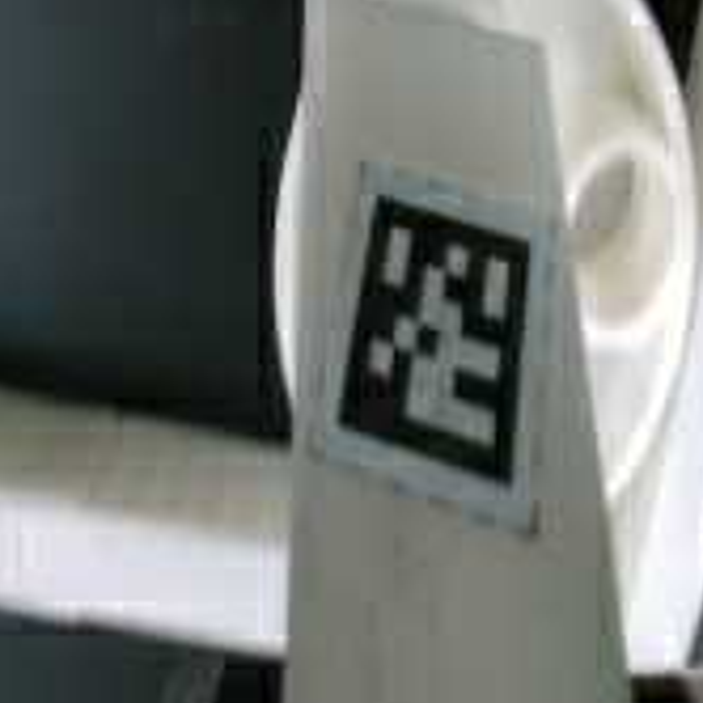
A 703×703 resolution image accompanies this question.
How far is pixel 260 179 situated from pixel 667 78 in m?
0.104

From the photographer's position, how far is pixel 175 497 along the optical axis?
19.1 cm

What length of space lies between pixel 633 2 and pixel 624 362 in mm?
60

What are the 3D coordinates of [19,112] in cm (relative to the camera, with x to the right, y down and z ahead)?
(-8.7, -3.6, 18.4)

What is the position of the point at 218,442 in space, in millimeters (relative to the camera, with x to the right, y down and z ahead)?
(-41, 16, 208)

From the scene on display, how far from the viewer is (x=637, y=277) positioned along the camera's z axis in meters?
0.165

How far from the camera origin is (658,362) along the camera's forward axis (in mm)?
164

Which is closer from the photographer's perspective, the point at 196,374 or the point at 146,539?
the point at 146,539

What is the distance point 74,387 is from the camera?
205 mm

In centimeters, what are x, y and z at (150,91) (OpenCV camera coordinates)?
(-5.3, -3.9, 18.1)

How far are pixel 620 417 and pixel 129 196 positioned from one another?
13.8cm

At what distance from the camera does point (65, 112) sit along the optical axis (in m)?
0.184

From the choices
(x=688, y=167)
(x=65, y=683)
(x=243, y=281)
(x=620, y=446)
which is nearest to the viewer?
(x=688, y=167)

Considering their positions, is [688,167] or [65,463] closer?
[688,167]

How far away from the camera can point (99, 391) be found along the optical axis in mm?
205

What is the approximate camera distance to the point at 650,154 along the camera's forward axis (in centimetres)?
14.9

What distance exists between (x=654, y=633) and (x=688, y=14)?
95mm

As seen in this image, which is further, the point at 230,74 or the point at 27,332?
the point at 27,332

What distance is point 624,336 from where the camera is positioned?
161 mm

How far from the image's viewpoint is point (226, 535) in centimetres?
18.6

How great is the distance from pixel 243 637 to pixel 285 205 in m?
0.072

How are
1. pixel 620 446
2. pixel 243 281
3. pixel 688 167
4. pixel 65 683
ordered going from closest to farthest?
pixel 688 167, pixel 620 446, pixel 243 281, pixel 65 683

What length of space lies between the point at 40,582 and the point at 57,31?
3.19 inches
